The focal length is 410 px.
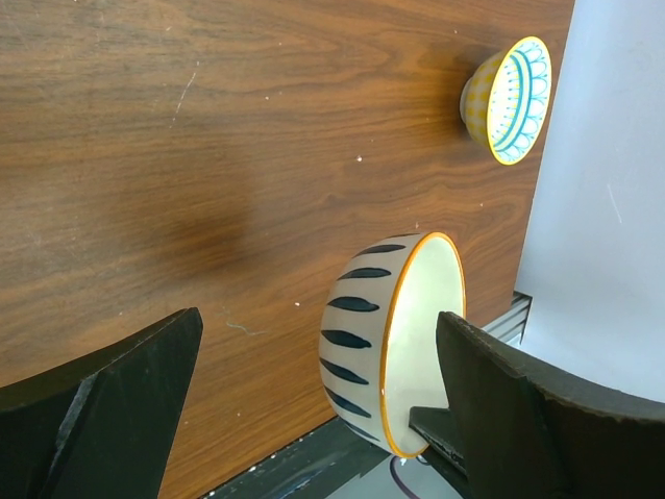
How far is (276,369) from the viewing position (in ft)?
1.232

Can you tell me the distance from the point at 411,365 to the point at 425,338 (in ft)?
0.061

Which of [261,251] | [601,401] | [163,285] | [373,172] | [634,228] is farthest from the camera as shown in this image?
[634,228]

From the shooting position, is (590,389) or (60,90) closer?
(590,389)

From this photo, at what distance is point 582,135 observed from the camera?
60.2 cm

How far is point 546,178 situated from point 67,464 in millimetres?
721

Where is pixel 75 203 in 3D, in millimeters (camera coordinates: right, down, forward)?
(-147, -26, 232)

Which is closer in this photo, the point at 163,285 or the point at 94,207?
the point at 94,207

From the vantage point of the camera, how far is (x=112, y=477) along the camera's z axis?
0.293ft

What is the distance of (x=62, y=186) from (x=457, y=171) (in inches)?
14.98

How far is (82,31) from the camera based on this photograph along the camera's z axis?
0.692ft

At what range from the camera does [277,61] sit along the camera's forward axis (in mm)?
284

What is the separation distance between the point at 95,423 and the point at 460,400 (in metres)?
0.095

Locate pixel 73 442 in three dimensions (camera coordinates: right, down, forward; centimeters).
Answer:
(-4.9, 3.6, 7.6)

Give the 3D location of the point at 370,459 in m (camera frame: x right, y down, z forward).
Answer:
(0.050, 0.275, 0.526)

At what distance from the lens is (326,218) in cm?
35.7

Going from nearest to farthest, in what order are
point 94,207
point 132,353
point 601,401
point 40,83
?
point 601,401
point 132,353
point 40,83
point 94,207

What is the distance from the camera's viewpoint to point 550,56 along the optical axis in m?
0.521

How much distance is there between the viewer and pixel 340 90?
1.065 ft

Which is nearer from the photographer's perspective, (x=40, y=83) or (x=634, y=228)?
(x=40, y=83)

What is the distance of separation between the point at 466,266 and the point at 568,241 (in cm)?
23.3

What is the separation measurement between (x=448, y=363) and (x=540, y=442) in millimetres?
57

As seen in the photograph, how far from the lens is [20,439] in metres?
0.063
